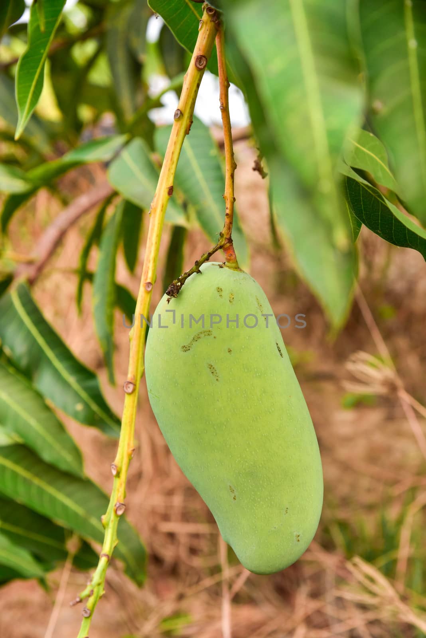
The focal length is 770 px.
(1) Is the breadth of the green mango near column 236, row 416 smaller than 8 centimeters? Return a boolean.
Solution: True
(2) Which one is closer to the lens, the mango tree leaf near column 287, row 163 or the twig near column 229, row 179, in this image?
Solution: It looks like the mango tree leaf is nearer.
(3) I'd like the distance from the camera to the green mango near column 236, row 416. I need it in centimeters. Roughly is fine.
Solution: I'd say 32 centimeters.
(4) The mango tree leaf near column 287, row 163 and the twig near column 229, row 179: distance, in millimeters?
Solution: It comes to 101 millimeters.
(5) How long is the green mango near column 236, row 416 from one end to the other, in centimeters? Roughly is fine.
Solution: My estimate is 13 centimeters.
